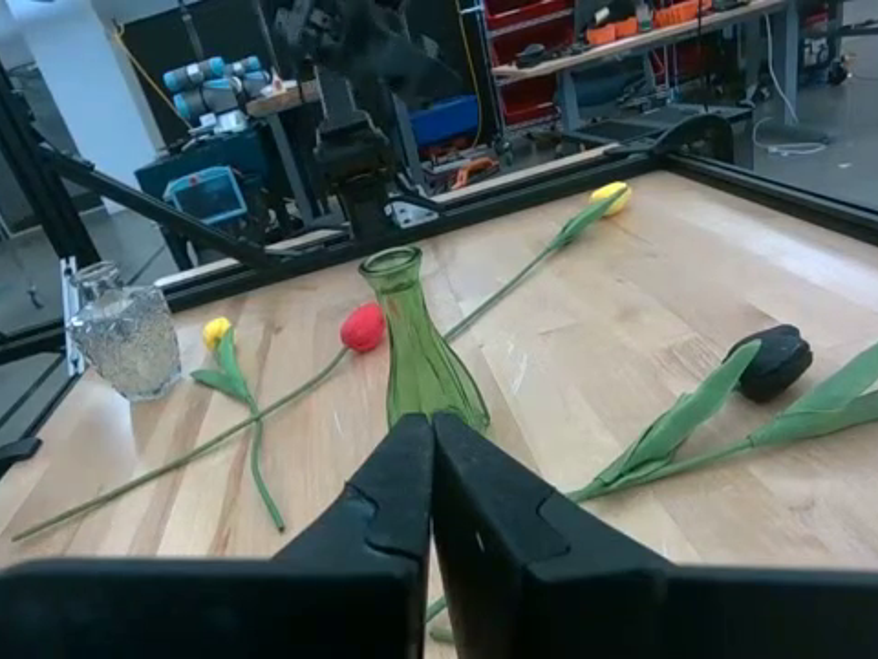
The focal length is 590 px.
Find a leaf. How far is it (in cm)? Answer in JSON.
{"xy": [650, 454], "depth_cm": 30.3}
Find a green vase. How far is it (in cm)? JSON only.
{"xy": [430, 383], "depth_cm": 34.3}
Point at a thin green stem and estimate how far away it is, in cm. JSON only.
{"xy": [304, 390], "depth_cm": 48.6}
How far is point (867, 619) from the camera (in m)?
0.034
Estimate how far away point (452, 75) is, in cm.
50.0
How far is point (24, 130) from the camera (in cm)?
65.2
